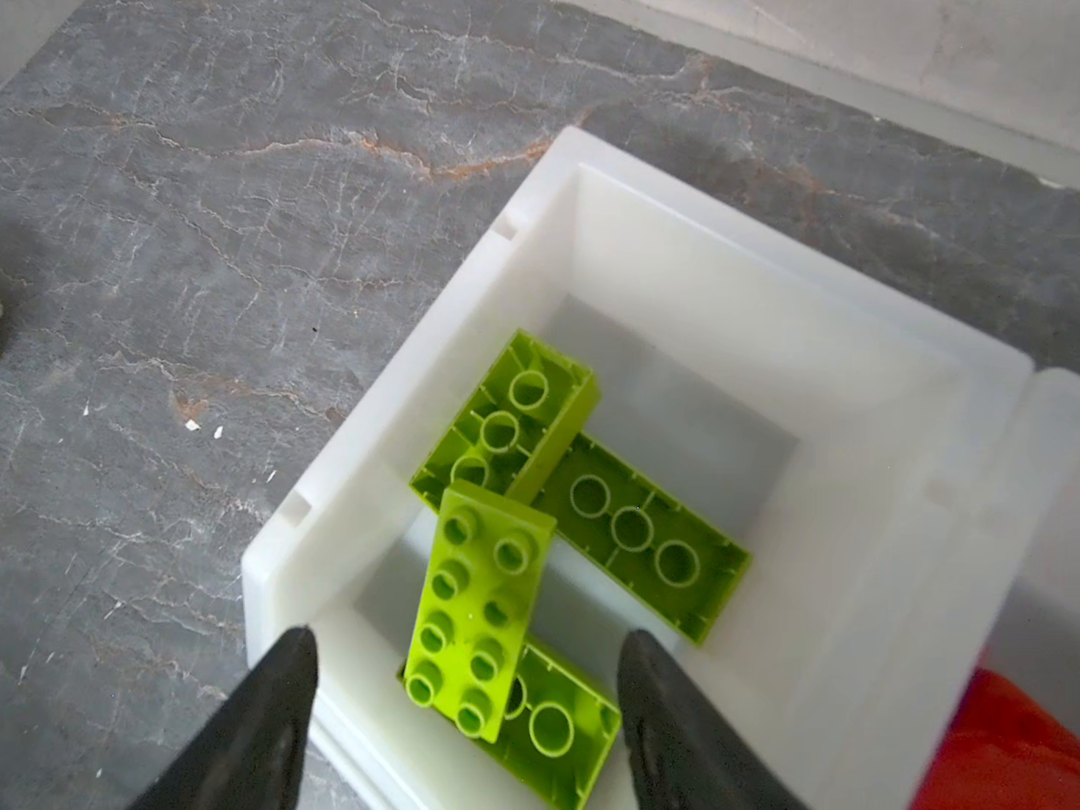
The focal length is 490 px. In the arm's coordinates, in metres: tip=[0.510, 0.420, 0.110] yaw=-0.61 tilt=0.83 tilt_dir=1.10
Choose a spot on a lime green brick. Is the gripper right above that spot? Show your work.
Lime green brick: at (629, 526)
Going straight down, the gripper lands at: (487, 622)
Error right in the image ≈ 0.044 m
Error up in the image ≈ 0.025 m
Image right, in the arm's axes = (cos(yaw), sin(yaw)) = (cos(-0.61), sin(-0.61)) = (0.820, -0.573)
Image up, in the arm's axes = (-sin(yaw), cos(yaw)) = (0.573, 0.820)
Move = error right × image right + error up × image up = 0.044 × (0.820, -0.573) + 0.025 × (0.573, 0.820) = (0.050, -0.005) m
Target = tip + move = (0.510, 0.420) + (0.050, -0.005) = (0.560, 0.415) m
Length of the move = √(0.050² + (-0.005)²) = 0.050 m
Lined up (within 0.02 m)? 0.050 ≥ 0.02, so no
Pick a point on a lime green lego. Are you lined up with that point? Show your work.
Lime green lego: at (492, 535)
Going straight down, the gripper lands at: (487, 622)
Error right in the image ≈ 0.002 m
Error up in the image ≈ 0.021 m
Image right, in the arm's axes = (cos(yaw), sin(yaw)) = (cos(-0.61), sin(-0.61)) = (0.820, -0.573)
Image up, in the arm's axes = (-sin(yaw), cos(yaw)) = (0.573, 0.820)
Move = error right × image right + error up × image up = 0.002 × (0.820, -0.573) + 0.021 × (0.573, 0.820) = (0.014, 0.016) m
Target = tip + move = (0.510, 0.420) + (0.014, 0.016) = (0.524, 0.436) m
Length of the move = √(0.014² + 0.016²) = 0.021 m
Lined up (within 0.02 m)? 0.021 ≥ 0.02, so no
